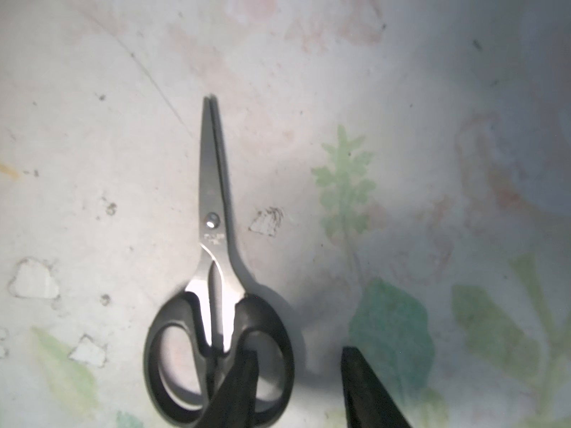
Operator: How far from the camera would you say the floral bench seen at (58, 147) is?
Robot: 0.096 meters
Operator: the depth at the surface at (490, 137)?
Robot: 0.082 meters
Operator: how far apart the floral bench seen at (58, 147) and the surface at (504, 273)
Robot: 0.175 meters
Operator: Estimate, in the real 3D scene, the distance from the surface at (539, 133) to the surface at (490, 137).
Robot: 0.016 meters
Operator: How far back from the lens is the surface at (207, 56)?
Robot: 0.088 meters
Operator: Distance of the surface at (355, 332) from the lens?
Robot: 0.094 meters
